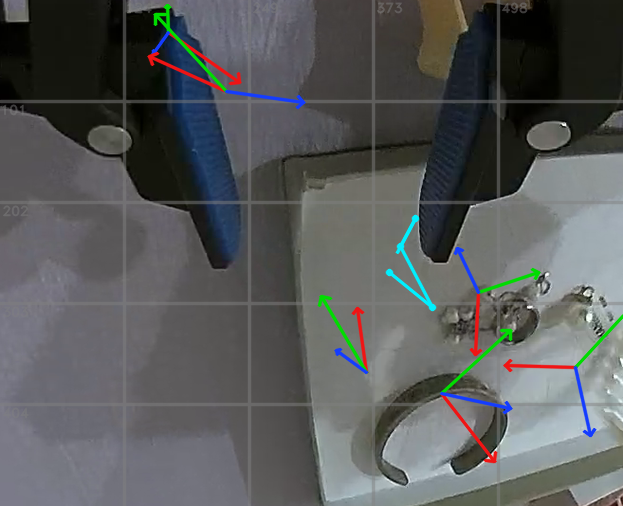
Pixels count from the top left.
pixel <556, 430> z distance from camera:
28.8 cm.
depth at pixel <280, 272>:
20.8 cm.
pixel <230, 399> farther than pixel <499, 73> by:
15.2 cm.
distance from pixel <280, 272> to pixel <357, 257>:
2.8 cm.
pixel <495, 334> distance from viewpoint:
24.3 cm.
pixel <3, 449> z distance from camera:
21.4 cm.
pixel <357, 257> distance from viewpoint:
21.1 cm.
